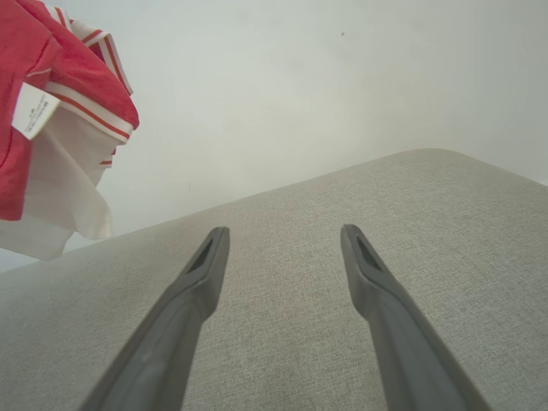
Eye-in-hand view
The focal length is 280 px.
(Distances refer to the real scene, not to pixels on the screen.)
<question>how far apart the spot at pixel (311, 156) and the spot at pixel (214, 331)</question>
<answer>46.3 centimeters</answer>
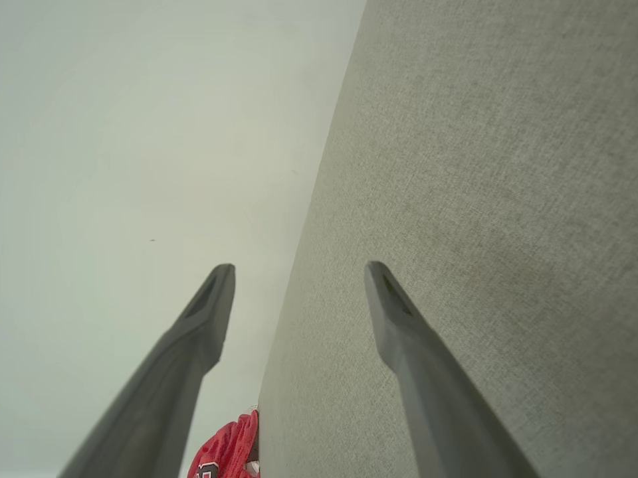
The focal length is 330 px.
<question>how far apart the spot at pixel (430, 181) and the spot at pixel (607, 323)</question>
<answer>10.9 centimeters</answer>
